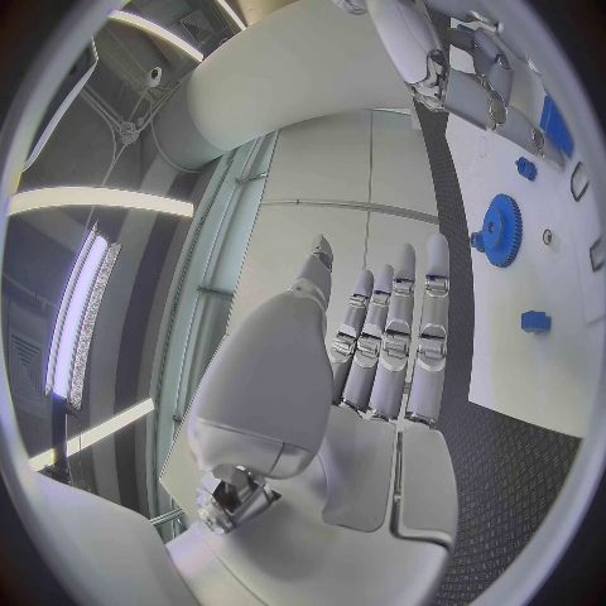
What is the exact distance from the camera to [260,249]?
4.008 ft

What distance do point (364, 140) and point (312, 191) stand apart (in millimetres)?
560

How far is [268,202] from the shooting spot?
4.188ft

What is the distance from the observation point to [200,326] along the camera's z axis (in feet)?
5.707

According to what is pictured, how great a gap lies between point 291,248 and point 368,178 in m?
0.667

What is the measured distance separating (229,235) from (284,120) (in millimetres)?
1178

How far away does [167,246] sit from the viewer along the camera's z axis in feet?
5.196

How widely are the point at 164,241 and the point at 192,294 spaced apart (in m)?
0.641

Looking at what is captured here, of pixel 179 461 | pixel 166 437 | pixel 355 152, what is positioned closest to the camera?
pixel 179 461

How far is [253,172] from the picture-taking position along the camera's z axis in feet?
6.395

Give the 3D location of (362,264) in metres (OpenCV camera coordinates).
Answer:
(0.326, -0.189, 0.933)

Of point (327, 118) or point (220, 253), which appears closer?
point (327, 118)

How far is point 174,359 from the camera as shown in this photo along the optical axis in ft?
5.018

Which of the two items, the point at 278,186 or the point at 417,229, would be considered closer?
the point at 417,229

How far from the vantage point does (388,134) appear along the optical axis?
101.0 cm

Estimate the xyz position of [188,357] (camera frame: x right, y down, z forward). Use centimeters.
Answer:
(-134.3, 48.0, 166.5)

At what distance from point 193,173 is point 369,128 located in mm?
2194

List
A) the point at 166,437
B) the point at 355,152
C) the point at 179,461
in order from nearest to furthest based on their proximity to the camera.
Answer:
the point at 179,461, the point at 355,152, the point at 166,437

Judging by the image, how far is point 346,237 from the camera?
3.300ft

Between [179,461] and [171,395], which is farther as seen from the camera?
[171,395]

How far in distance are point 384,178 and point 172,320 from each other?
2.174 m

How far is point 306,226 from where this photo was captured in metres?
1.118

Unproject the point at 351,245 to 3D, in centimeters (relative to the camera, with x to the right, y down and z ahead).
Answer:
(27.6, -29.1, 98.7)
